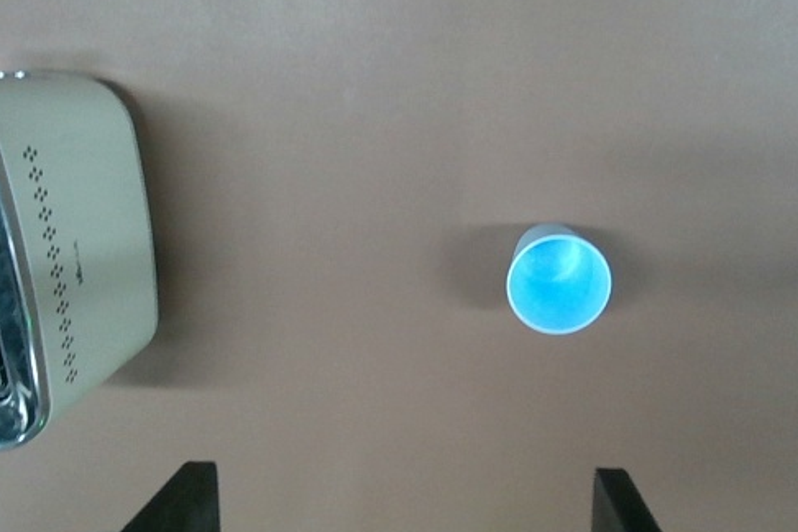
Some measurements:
Q1. I need the distance from the fingertips to the blue cup at <560, 283>.
A1. 400 mm.

Q2. What's the approach distance from the fingertips to the toaster?
A2. 251 mm.

Q3. Operator check: the toaster left or right of TCP?
A3. Left.

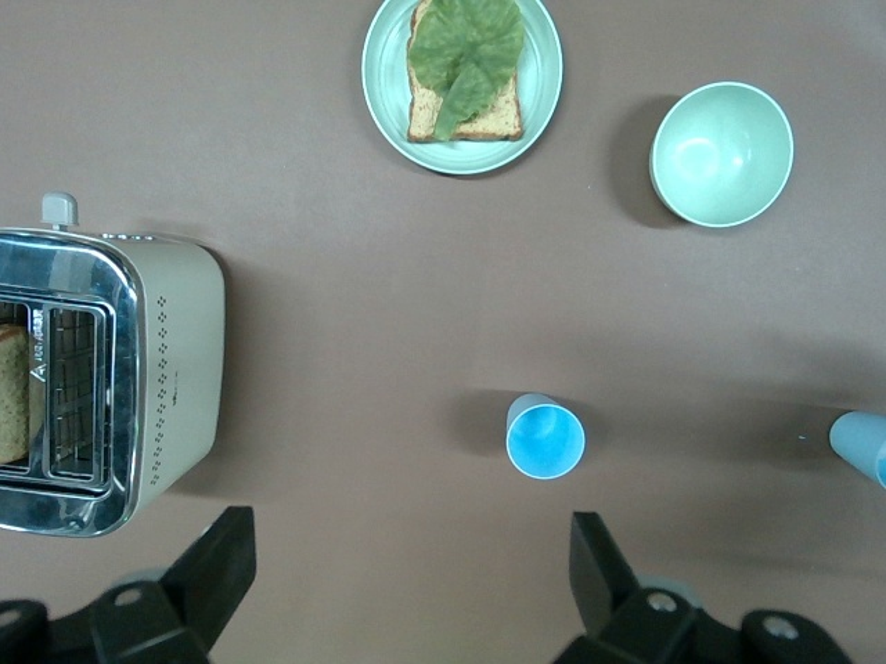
Q4. I need the distance from the fingertips to the toaster.
A4. 359 mm.

Q5. What's the approach distance from the fingertips to the cup at <546, 436>?
A5. 418 mm.

Q6. Operator check: the cup at <546, 436> left or right of TCP?
A6. Right.

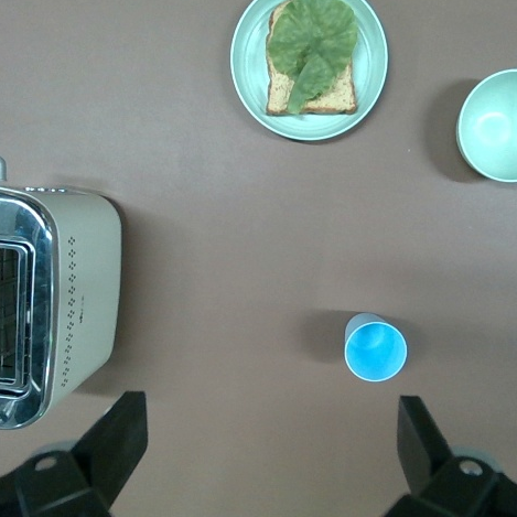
Q7. I need the distance from the fingertips to the blue cup at <376, 346>.
A7. 445 mm.

Q8. What's the approach distance from the fingertips to the toaster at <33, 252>?
A8. 254 mm.

Q9. Operator check: the toaster left or right of TCP?
A9. Left.

